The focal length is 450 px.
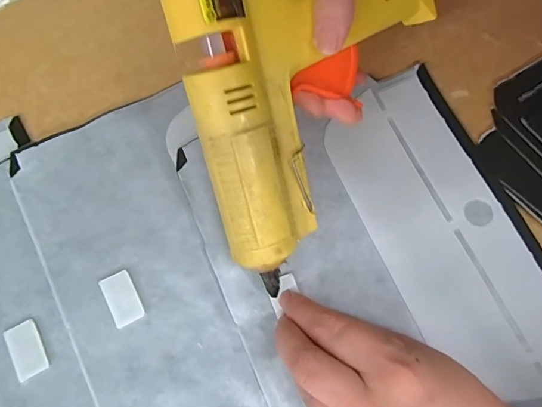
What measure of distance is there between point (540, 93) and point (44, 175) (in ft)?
1.163

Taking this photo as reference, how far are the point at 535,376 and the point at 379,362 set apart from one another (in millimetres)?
118

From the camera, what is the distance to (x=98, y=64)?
33.8 centimetres

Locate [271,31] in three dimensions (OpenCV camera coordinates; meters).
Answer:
(0.000, -0.086, 0.223)

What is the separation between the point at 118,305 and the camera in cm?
27.8

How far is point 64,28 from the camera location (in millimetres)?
350

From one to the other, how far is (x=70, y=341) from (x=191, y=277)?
0.081m

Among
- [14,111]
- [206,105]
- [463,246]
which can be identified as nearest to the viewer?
[206,105]

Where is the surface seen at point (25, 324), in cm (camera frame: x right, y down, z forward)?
(-15.2, 7.5, 27.7)

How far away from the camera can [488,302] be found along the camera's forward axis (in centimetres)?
28.7

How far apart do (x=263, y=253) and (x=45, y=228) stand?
15.6 cm

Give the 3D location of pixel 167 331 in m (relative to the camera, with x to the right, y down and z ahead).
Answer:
(-0.064, 0.080, 0.278)

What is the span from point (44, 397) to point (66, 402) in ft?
0.047

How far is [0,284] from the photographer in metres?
0.288

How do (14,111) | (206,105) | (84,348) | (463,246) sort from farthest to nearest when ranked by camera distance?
(14,111) → (463,246) → (84,348) → (206,105)

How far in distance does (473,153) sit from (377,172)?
6.9 cm

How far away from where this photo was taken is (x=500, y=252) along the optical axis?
0.958 ft

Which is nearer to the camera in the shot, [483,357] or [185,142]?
[483,357]

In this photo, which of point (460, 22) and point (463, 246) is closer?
point (463, 246)

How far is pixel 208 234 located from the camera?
0.294 meters

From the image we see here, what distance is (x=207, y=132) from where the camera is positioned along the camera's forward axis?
0.223m

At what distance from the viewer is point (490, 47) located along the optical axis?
34.4 cm

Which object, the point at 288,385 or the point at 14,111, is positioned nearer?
the point at 288,385
